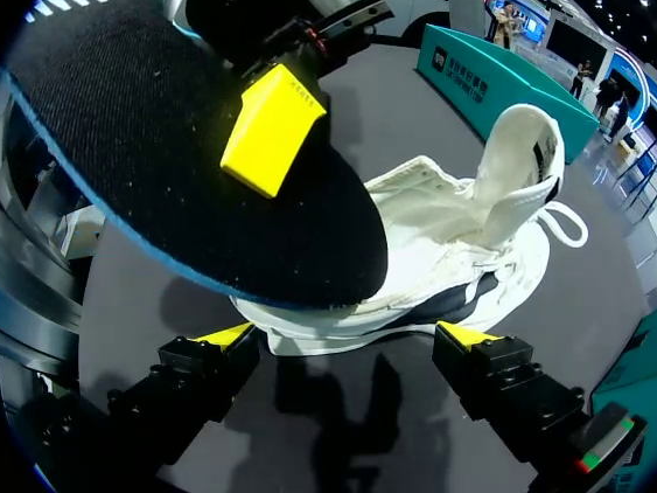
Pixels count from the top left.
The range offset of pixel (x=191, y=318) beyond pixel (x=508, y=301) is 3.5cm.
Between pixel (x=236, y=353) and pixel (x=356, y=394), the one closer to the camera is pixel (x=236, y=353).
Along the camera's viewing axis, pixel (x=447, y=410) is 15.6cm out.
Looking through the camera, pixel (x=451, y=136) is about 33.6cm away.
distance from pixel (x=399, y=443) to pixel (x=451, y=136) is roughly 41.3cm
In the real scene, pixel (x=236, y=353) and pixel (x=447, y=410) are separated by 17.9cm, point to point.
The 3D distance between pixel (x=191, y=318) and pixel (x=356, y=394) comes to 15.8cm.
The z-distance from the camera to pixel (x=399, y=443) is 14.5cm.
